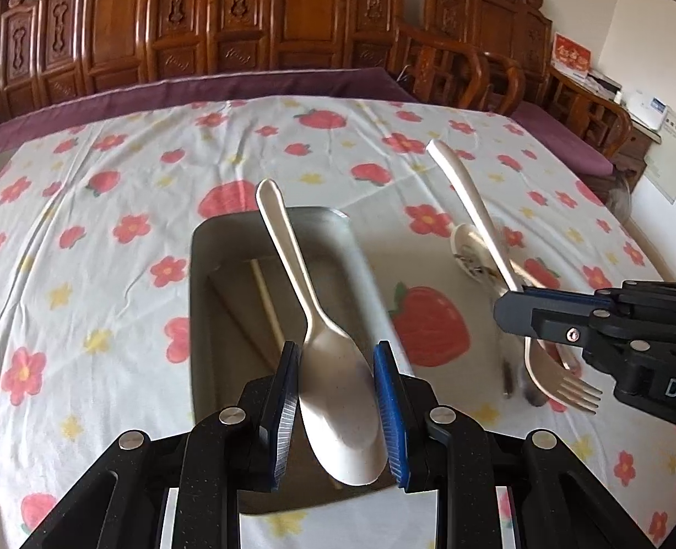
Along the depth axis, pixel x=449, y=210 lies beyond pixel x=252, y=518 by 21.9 cm.
Looking through the camera, pixel x=282, y=84 is about 88.6 cm away.
Checking pixel x=427, y=447 against pixel x=462, y=297, the farther from the camera turns out to be pixel x=462, y=297.
The distance from the camera to pixel x=462, y=180 comes out to 14.1 cm.
The estimated depth of pixel x=176, y=362 from the camera is 22.1 cm.
A straight line from pixel x=252, y=518 to pixel x=176, y=362 would be 12.2 cm long.
